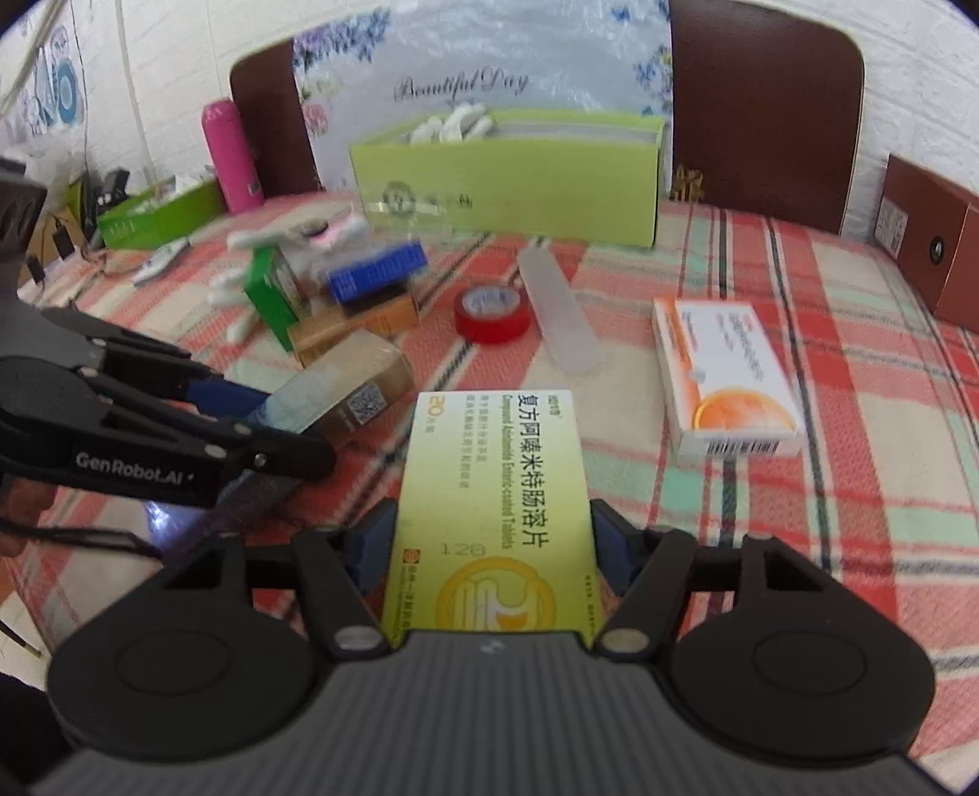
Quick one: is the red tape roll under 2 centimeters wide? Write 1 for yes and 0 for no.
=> 0
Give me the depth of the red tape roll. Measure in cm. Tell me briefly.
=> The camera is 26.8 centimeters from the red tape roll.
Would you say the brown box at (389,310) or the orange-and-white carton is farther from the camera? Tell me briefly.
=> The brown box, by depth.
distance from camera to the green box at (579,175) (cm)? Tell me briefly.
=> Somewhere near 31.8 centimeters.
